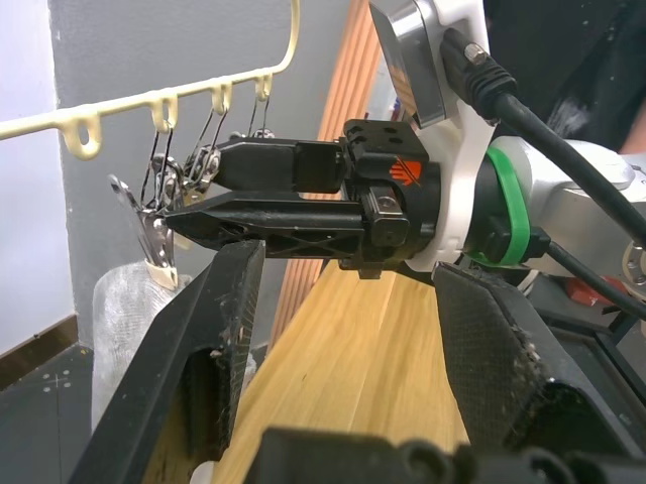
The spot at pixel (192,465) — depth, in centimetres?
6.6

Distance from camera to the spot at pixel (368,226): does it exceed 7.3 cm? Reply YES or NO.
YES

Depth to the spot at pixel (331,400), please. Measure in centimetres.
38.3

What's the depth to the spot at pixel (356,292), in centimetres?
53.5

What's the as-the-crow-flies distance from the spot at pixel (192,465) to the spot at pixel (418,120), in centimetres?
11.6

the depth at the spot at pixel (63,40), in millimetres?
740

